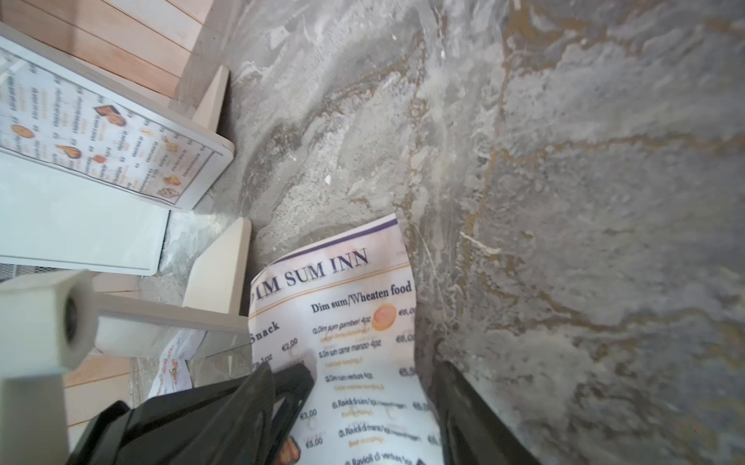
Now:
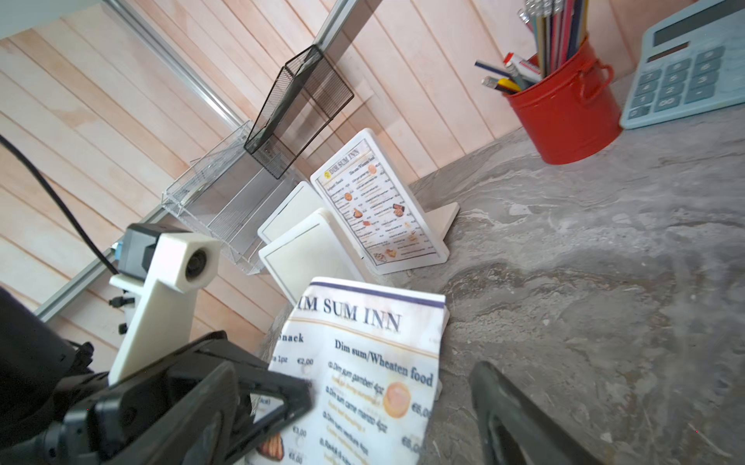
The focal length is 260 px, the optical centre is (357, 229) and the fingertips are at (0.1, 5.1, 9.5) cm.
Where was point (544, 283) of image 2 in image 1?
[317, 127]
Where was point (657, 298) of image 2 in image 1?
[412, 79]
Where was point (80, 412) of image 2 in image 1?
out of view
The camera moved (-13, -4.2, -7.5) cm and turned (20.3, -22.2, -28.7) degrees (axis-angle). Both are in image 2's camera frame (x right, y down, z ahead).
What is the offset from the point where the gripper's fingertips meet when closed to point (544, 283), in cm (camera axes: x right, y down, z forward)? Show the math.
Match in image 1: (317, 127)
Lens distortion: small
Without the rotation = (317, 127) rotated by (-20.3, 22.2, 28.7) degrees = (446, 238)
Disparity in x = 446 − 544 = -98 px
Pixels from centre = 446 − 357 = 89 px
Depth = (focal length × move right − pixels from centre × move ahead) ÷ disparity = (260 × (-13) − 89 × (-7.5)) ÷ (-98) = (-3380 − (-667.5)) ÷ (-98) = -2712.5 ÷ (-98) = 27.7 cm
Right of the camera ≈ 20.0 cm
Down from the camera ≈ 5.4 cm
Offset = (right, down, depth) − fingertips = (20.0, 5.4, 27.7) − (0.1, 5.1, 9.5) = (19.9, 0.3, 18.2) cm
Would closing now pinch that exact spot? no
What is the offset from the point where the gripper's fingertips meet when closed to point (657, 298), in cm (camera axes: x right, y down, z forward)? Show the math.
Match in image 1: (412, 79)
Lens distortion: small
Without the rotation = (412, 79) rotated by (-20.3, 22.2, 28.7) degrees = (569, 237)
Disparity in x = 569 − 657 = -88 px
Pixels from centre = 569 − 357 = 212 px
Depth = (focal length × move right − pixels from centre × move ahead) ÷ disparity = (260 × (-13) − 212 × (-7.5)) ÷ (-88) = (-3380 − (-1590)) ÷ (-88) = -1790 ÷ (-88) = 20.3 cm
Right of the camera ≈ 23.4 cm
Down from the camera ≈ 5.1 cm
Offset = (right, down, depth) − fingertips = (23.4, 5.1, 20.3) − (0.1, 5.1, 9.5) = (23.3, 0.0, 10.8) cm
Would closing now pinch that exact spot? no
